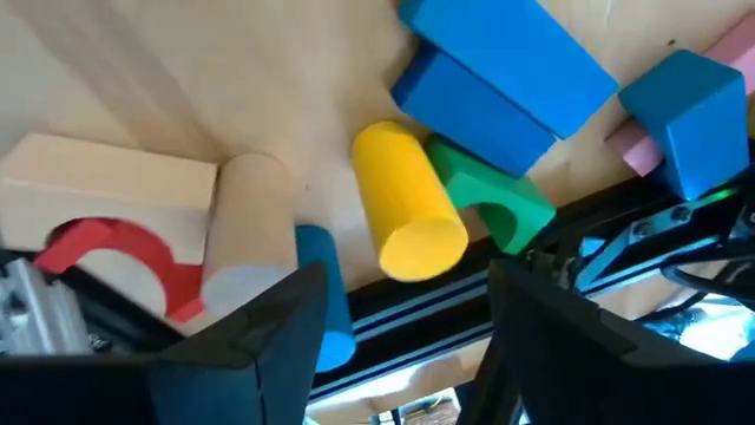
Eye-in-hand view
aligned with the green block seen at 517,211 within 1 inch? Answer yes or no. No
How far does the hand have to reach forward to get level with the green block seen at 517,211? 0.064 meters
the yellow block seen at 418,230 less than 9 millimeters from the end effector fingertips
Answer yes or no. No
